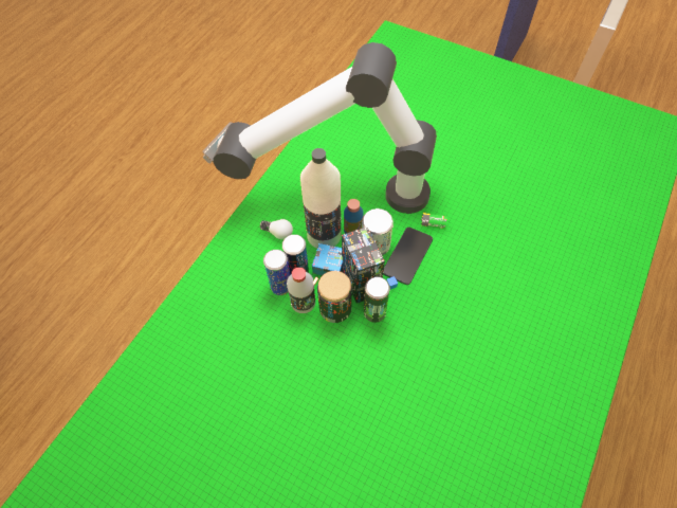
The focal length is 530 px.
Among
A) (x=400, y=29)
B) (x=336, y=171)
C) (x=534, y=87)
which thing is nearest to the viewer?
(x=336, y=171)

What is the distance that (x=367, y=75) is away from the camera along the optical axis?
104.7 cm

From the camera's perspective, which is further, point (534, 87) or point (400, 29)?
point (400, 29)

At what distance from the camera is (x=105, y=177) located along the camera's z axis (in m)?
2.58

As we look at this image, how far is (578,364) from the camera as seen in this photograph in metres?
1.18

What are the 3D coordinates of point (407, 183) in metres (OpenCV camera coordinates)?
(0.173, -0.176, 1.321)

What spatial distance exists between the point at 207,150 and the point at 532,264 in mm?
858

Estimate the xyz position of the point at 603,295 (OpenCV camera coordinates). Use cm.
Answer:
(63.4, 10.0, 126.3)

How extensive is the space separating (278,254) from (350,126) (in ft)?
1.83

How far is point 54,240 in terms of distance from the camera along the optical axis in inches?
94.38

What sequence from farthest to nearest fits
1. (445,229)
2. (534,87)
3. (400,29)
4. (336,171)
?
(400,29), (534,87), (445,229), (336,171)

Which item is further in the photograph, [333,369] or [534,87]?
[534,87]

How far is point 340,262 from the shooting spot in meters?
1.27

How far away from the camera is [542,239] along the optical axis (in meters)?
1.34

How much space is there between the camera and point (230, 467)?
3.532 feet

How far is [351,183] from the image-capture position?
1446mm

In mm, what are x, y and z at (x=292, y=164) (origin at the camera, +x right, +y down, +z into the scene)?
(-129, -251, 1483)

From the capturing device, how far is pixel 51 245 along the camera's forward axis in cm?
238.6

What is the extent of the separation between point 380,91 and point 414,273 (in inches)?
17.61

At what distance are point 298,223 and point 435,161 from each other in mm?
429

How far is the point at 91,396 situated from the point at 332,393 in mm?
528

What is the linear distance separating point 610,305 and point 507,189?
392mm
